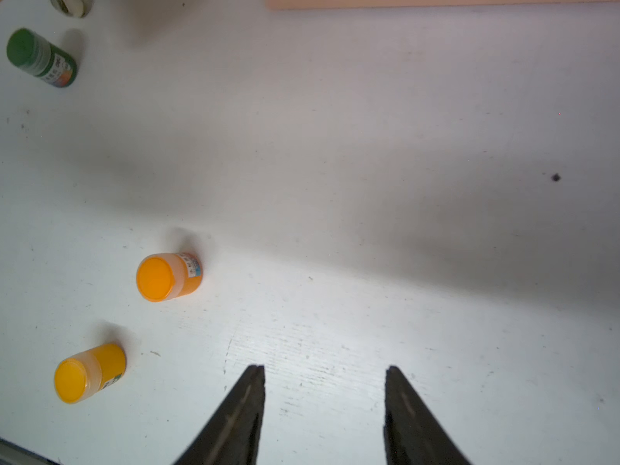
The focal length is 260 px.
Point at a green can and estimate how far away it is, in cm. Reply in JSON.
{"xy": [33, 54], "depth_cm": 22.9}
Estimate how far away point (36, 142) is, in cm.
26.5
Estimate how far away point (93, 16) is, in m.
0.259
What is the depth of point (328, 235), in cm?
20.4
